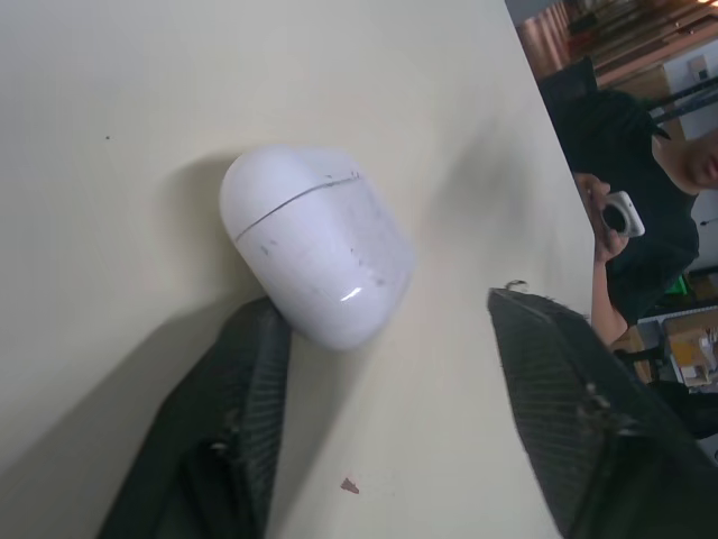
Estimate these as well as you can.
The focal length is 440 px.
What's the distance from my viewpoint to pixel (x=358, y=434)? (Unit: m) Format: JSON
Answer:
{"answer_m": 0.10}
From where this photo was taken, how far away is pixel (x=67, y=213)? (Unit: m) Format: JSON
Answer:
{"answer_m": 0.07}
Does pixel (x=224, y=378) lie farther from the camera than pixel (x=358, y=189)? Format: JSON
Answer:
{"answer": false}
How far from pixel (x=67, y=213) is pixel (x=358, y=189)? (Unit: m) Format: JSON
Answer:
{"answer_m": 0.05}
